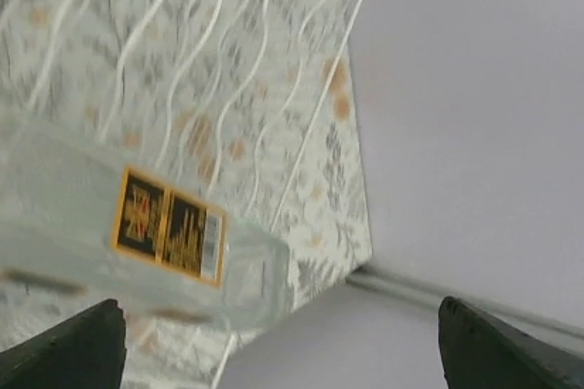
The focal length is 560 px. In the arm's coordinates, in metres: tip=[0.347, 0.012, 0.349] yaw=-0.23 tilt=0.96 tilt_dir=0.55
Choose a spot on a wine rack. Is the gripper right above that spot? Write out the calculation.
Wine rack: at (181, 40)
Spot straight below the gripper: (58, 234)
Offset right in the image ≈ 0.208 m
Offset up in the image ≈ 0.108 m
Image right, in the arm's axes = (cos(yaw), sin(yaw)) = (cos(-0.23), sin(-0.23)) = (0.974, -0.228)
Image up, in the arm's axes = (-sin(yaw), cos(yaw)) = (0.228, 0.974)
Move = offset right × image right + offset up × image up = 0.208 × (0.974, -0.228) + 0.108 × (0.228, 0.974) = (0.227, 0.058) m
Goal = tip + move = (0.347, 0.012) + (0.227, 0.058) = (0.574, 0.070) m
Distance to move = √(0.227² + 0.058²) = 0.234 m
Lined up (within 0.02 m)? 0.234 ≥ 0.02, so no
